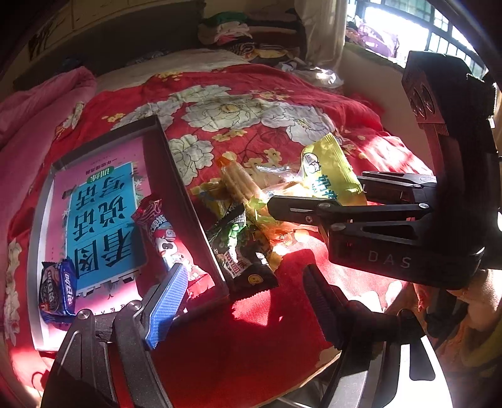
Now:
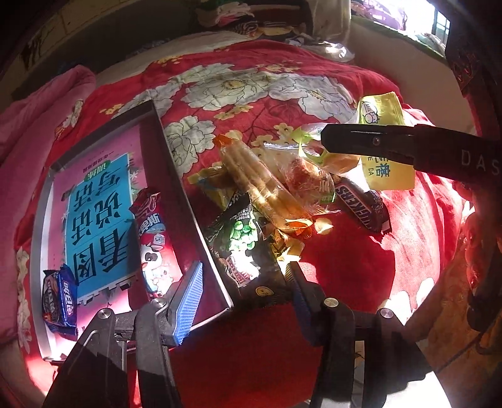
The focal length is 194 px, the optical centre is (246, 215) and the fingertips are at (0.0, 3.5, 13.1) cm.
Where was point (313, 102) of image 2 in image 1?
[299, 131]
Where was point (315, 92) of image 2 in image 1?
[301, 121]
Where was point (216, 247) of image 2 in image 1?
[215, 245]
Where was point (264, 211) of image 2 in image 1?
[255, 220]
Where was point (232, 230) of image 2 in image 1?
[230, 230]
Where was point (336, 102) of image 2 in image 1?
[319, 131]
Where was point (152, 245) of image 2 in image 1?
[165, 237]
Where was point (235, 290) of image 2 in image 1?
[230, 280]
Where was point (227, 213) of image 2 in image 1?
[224, 219]
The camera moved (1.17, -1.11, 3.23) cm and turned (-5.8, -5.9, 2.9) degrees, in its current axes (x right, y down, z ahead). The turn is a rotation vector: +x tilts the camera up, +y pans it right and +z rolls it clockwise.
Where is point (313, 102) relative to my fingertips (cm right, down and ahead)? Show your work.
In image 1: (299, 131)
Lens distortion: too large to triangulate
Depth ≈ 21.8 cm
Right of the camera ≈ 9.0 cm
Down from the camera ≈ -15.1 cm
From the fingertips = (right, down, depth) - fingertips = (9.0, -15.1, 21.8) - (0.0, 3.5, 13.1) = (9.0, -18.6, 8.7) cm
Between the fingers? no
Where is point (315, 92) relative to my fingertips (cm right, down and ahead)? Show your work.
In image 1: (301, 121)
Lens distortion: too large to triangulate
Depth ≈ 22.8 cm
Right of the camera ≈ 9.9 cm
Down from the camera ≈ -17.9 cm
From the fingertips = (right, down, depth) - fingertips = (9.9, -17.9, 22.8) - (0.0, 3.5, 13.1) = (9.9, -21.4, 9.7) cm
Between the fingers? no
